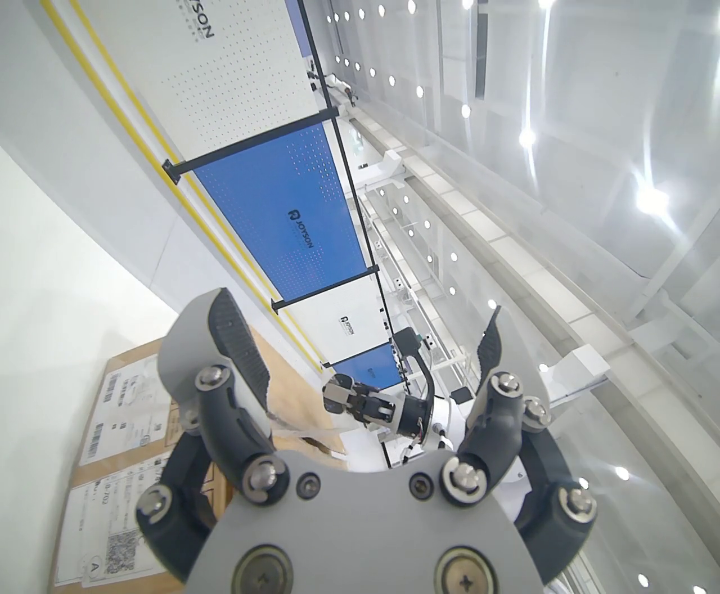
Question: Is the spot at (229,76) in excess of 0.7 meters from the lens?
(A) No
(B) Yes
Answer: B

Question: Give the depth of the spot at (203,43) relative to the camera.
(A) 0.7 meters
(B) 2.8 meters
(C) 5.8 meters
(D) 1.4 meters
Answer: D

Question: Compute the depth of the spot at (325,173) in camera coordinates.
(A) 1.0 meters
(B) 2.0 meters
Answer: B

Question: Compute the depth of the spot at (525,41) in camera coordinates.
(A) 6.4 meters
(B) 13.8 meters
Answer: A

